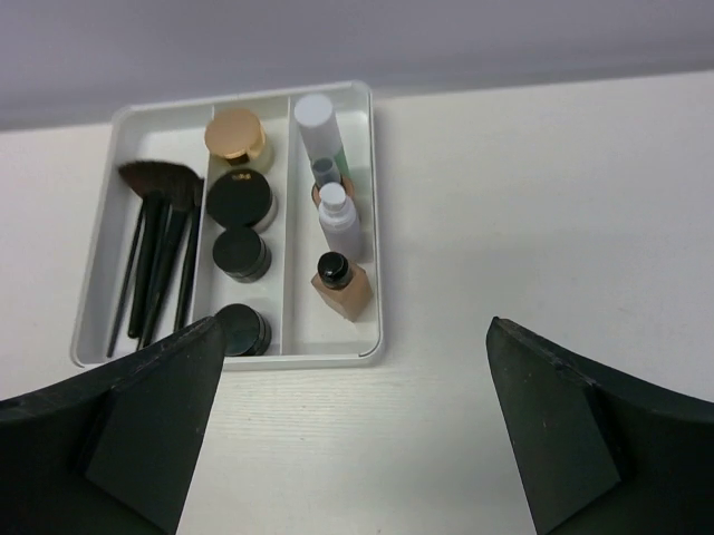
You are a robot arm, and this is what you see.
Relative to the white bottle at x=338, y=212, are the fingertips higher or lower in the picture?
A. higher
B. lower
B
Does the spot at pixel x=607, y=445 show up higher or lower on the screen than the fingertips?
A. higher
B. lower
B
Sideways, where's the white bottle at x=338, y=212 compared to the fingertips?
Left 12 mm.
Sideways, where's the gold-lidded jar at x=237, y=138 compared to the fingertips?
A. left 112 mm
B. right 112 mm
A
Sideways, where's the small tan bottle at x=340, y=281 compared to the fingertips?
Left 9 mm.
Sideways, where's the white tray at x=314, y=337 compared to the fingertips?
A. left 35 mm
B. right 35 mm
A
